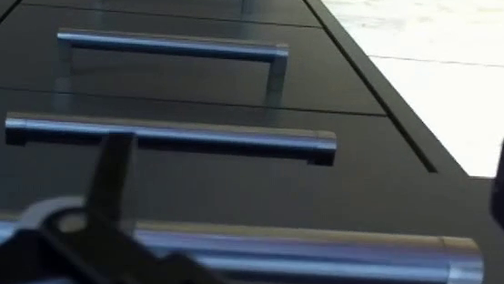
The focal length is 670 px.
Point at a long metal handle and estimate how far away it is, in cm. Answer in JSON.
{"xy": [207, 138], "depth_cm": 34.8}
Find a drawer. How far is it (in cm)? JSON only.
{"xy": [18, 61], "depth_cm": 52.3}
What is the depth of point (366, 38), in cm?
106.9
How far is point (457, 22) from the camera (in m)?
1.061
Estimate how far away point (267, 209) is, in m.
0.337
